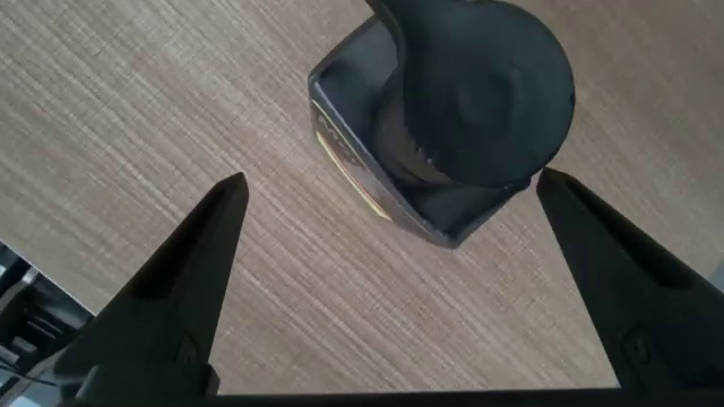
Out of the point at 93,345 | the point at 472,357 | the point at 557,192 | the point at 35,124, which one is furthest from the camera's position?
the point at 472,357

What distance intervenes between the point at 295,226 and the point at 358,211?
34mm

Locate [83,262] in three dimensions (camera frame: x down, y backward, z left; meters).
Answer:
(0.031, -0.182, 0.139)

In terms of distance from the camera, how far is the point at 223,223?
0.100 metres

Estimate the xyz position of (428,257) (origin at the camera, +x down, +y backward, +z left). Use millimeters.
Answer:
(31, -206, -37)

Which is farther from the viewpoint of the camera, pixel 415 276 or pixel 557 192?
pixel 415 276

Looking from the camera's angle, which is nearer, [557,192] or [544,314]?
[557,192]

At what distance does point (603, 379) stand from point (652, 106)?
16.9 cm

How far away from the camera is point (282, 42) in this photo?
0.190 m

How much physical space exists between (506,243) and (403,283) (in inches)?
2.51

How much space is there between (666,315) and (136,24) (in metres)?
0.230

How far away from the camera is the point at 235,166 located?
18.9 centimetres

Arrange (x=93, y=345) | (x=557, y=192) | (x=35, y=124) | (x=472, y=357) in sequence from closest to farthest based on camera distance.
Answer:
(x=93, y=345), (x=557, y=192), (x=35, y=124), (x=472, y=357)

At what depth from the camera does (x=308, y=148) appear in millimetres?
194

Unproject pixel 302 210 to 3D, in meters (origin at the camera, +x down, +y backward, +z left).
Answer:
(0.005, -0.195, 0.031)

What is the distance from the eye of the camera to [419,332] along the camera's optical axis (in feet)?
0.682

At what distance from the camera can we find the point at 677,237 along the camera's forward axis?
0.227 m

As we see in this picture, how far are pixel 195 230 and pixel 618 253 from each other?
99 millimetres

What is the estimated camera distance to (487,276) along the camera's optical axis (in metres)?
0.211

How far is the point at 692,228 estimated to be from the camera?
0.228 metres

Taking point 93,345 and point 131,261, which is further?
point 131,261

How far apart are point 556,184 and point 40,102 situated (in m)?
0.227

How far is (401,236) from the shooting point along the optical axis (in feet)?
0.665
